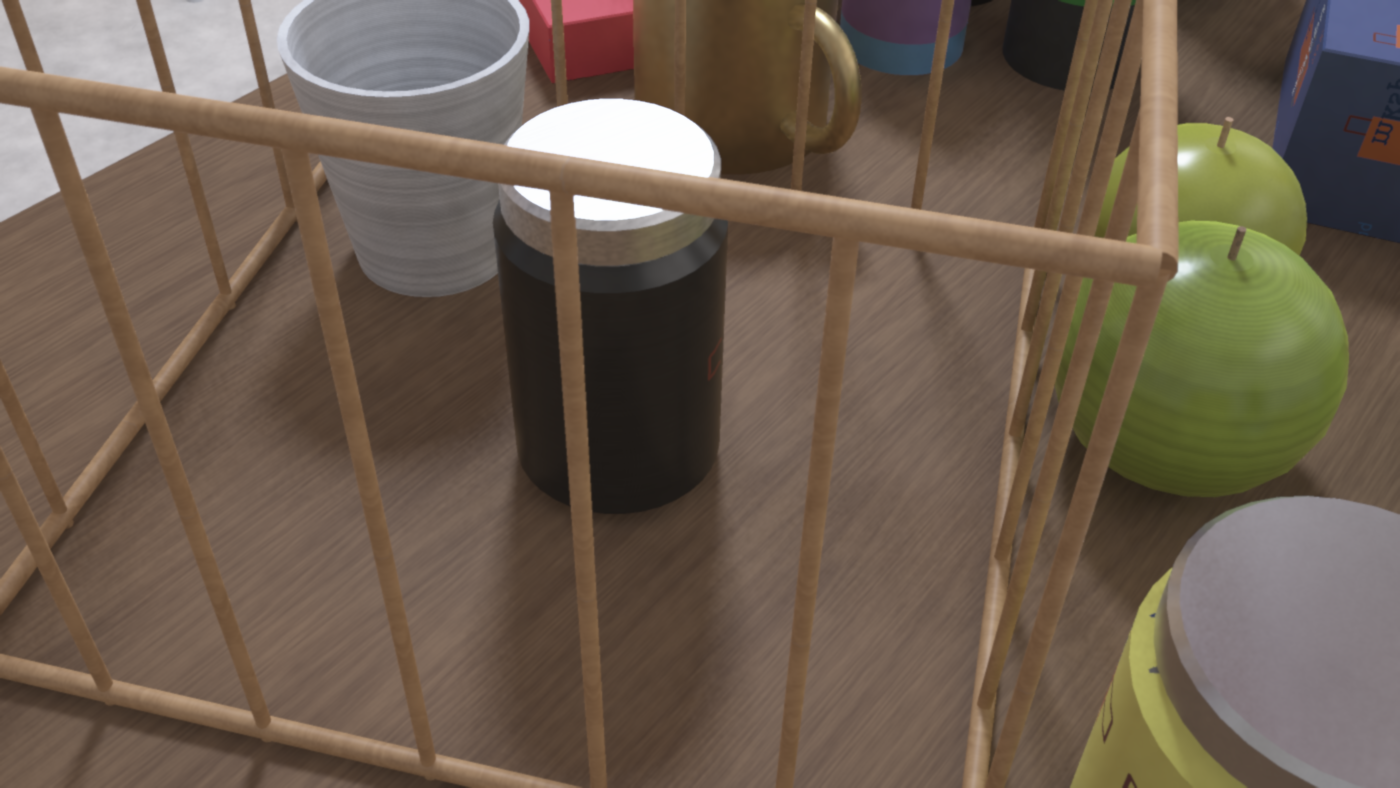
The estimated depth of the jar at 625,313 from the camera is 36.4 cm.
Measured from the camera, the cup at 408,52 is 49.8 cm away.
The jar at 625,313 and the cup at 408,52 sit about 18.8 cm from each other.
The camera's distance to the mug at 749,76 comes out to 52.4 cm.
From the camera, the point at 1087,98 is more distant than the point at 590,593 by 12.6 cm.
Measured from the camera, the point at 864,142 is 57.3 cm away.
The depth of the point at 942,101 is 59.6 cm.
